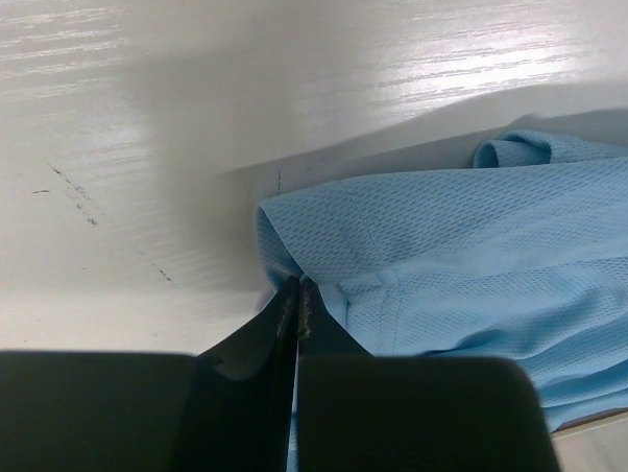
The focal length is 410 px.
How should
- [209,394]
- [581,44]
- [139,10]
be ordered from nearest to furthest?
[209,394] < [139,10] < [581,44]

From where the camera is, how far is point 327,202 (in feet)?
0.40

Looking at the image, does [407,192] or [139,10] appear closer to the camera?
[139,10]

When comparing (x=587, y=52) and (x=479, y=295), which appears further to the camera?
(x=479, y=295)

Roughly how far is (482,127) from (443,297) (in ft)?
0.22

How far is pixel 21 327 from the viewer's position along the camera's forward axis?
136 millimetres

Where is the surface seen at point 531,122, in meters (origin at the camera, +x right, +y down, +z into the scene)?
(0.065, -0.034, 0.120)

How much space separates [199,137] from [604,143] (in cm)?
12.4

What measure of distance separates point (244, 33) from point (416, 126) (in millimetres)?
52

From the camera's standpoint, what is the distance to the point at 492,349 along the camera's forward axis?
7.23 inches

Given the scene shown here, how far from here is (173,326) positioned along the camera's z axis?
15.3 centimetres

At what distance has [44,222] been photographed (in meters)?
0.11

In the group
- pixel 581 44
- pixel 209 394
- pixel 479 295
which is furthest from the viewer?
pixel 479 295

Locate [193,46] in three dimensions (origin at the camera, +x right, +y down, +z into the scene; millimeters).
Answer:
(-26, -41, 89)

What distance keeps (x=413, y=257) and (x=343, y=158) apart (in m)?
0.04

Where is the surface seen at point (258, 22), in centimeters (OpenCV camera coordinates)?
(-1.2, -4.6, 8.7)

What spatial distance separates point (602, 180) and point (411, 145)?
63 millimetres

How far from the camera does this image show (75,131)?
9.6 cm

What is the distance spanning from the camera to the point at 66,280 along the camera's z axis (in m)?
0.13

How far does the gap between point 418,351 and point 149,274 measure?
0.12 metres

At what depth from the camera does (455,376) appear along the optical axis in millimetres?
32

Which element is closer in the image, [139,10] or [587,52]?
[139,10]

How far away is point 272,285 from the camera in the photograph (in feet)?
0.47
